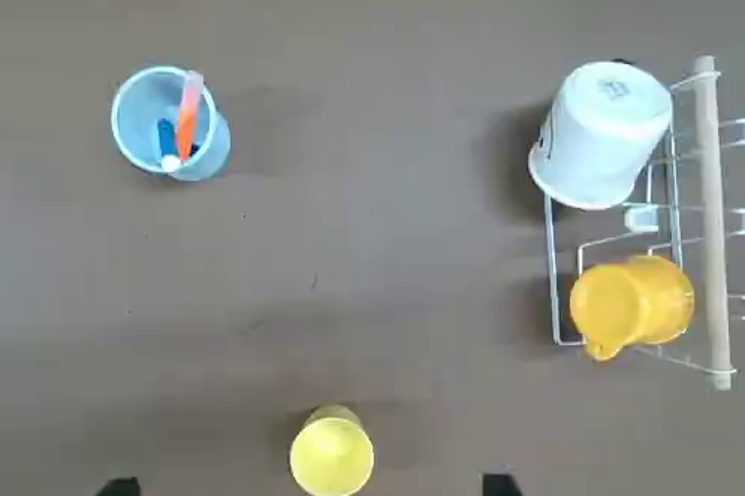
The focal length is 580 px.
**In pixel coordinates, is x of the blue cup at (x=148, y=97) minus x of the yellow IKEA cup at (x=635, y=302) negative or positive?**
negative

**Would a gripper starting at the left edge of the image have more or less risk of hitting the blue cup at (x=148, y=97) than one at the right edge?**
more

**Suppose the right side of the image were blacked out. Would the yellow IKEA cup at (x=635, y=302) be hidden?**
yes

